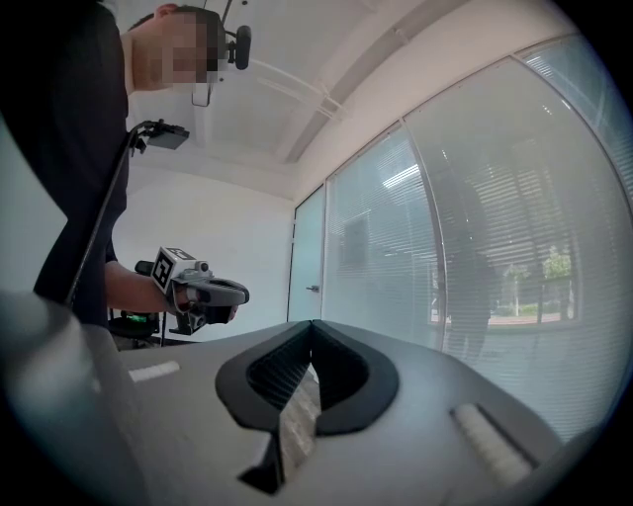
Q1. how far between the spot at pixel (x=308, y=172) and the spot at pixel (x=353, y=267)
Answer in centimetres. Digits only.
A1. 169

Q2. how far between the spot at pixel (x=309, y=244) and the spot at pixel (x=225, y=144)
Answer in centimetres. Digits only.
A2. 233

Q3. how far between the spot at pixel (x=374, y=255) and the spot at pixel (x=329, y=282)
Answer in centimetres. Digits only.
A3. 52

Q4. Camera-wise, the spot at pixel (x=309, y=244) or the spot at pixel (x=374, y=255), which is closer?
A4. spot at pixel (x=374, y=255)

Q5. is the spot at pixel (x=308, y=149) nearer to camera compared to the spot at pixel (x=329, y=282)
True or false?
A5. false

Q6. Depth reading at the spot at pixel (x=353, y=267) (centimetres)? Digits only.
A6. 114

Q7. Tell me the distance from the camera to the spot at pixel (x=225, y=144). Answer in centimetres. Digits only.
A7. 209

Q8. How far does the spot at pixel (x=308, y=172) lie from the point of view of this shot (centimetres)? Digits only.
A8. 214

